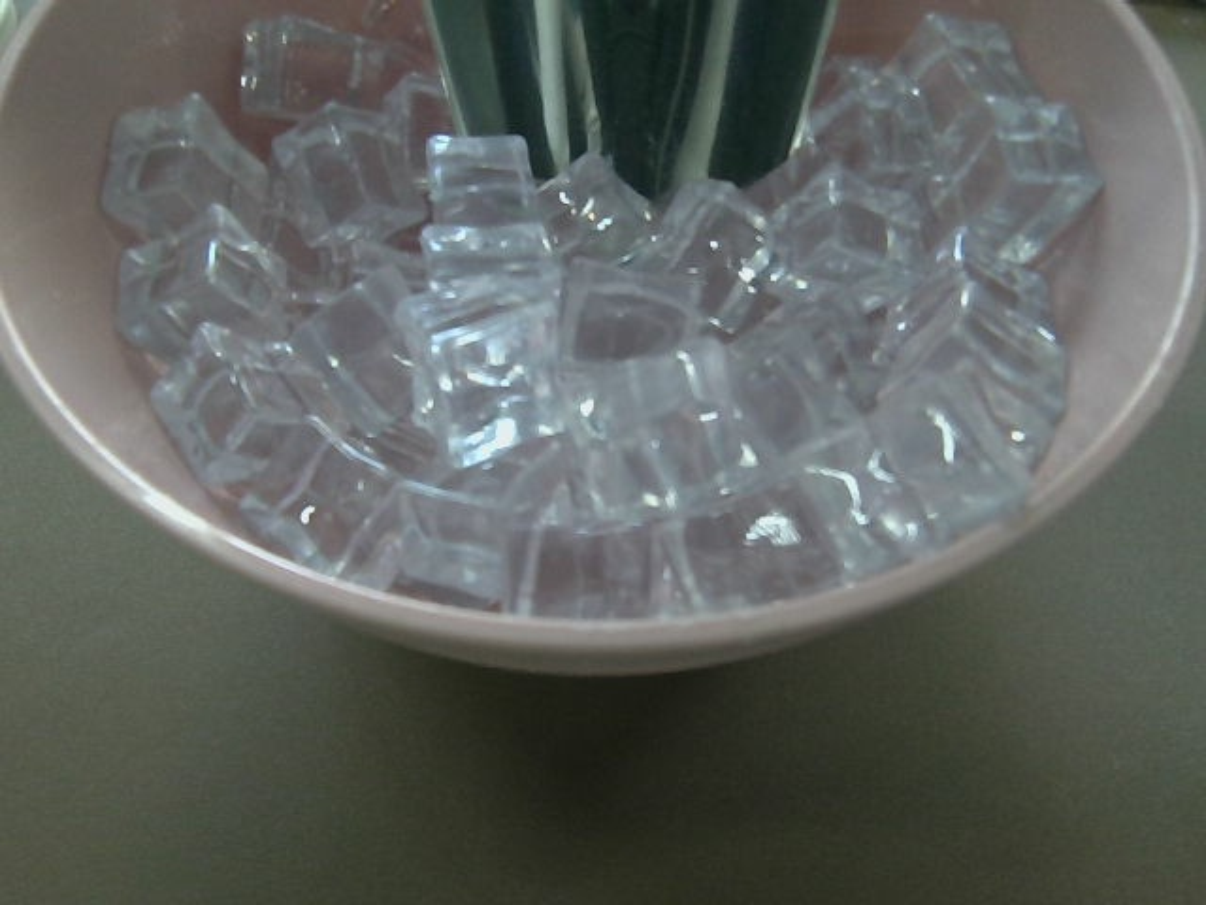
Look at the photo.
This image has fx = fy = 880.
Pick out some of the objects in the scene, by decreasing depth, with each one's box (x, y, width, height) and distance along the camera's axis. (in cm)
- clear ice cube: [383, 72, 71, 117]; 19.0 cm
- clear ice cube: [239, 15, 181, 106]; 18.8 cm
- clear ice cube: [889, 13, 149, 121]; 17.9 cm
- shiny metal cup: [426, 0, 411, 198]; 17.0 cm
- clear ice cube: [929, 98, 173, 166]; 16.6 cm
- clear ice cube: [102, 94, 167, 144]; 16.2 cm
- clear ice cube: [117, 206, 171, 156]; 15.9 cm
- clear ice cube: [151, 324, 156, 166]; 15.2 cm
- pink bowl: [0, 0, 1206, 673]; 14.9 cm

